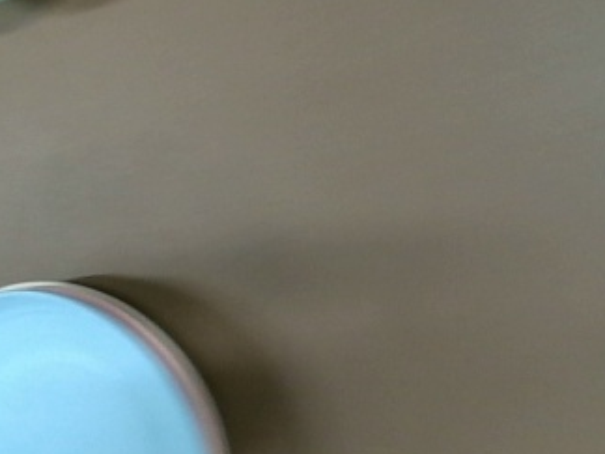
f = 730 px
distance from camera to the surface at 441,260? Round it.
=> I'd say 13 in.
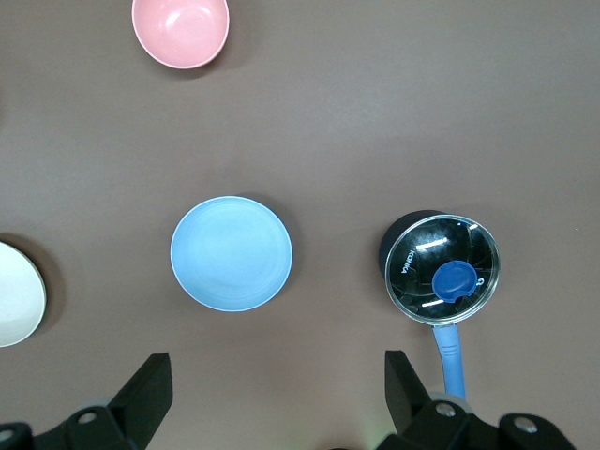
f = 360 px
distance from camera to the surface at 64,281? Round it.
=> I'd say 25 in.
